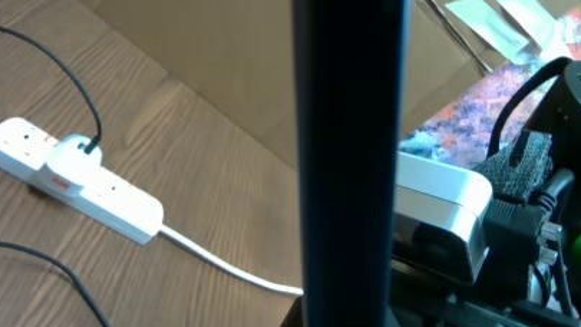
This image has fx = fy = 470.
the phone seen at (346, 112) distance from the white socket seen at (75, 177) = 21.2 inches
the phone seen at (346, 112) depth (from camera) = 1.9 inches
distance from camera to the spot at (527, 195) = 7.4 inches
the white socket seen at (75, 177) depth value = 21.0 inches
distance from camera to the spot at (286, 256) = 31.6 inches
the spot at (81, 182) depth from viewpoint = 21.1 inches
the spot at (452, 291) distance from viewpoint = 7.4 inches
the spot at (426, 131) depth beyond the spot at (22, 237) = 18.8 inches
